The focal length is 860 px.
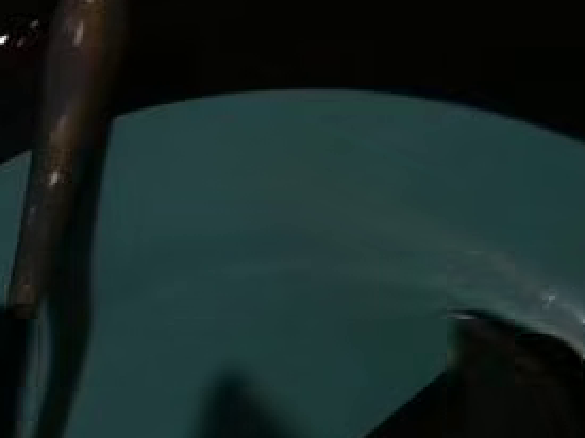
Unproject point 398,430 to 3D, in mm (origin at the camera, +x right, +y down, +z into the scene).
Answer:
(17, 35, 148)

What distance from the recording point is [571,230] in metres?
0.160

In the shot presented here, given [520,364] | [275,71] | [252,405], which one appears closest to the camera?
[520,364]

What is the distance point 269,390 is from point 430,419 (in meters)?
0.028

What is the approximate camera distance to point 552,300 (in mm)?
157

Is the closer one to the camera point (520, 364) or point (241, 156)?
point (520, 364)

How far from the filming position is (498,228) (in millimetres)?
162

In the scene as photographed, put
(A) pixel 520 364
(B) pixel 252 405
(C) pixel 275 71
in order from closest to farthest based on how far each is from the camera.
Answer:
(A) pixel 520 364
(B) pixel 252 405
(C) pixel 275 71

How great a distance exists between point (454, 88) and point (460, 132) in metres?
0.033

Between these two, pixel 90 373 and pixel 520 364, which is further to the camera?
pixel 90 373

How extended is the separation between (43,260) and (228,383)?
1.65 inches

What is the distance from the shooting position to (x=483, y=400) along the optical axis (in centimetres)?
9.9

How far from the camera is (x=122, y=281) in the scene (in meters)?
0.163

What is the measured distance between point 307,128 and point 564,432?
0.317 feet

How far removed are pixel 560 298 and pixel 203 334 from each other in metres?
0.063

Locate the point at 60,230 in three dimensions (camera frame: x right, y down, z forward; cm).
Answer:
(-4.5, 0.2, 16.3)

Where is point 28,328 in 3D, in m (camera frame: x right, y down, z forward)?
(-0.031, 0.013, 0.098)

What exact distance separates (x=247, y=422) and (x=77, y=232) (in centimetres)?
5.0

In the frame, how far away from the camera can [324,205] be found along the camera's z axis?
168mm

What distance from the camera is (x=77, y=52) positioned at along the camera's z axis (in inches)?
7.01

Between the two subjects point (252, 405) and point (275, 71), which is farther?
point (275, 71)

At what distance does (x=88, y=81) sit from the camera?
17.6cm

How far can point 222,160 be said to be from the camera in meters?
0.170
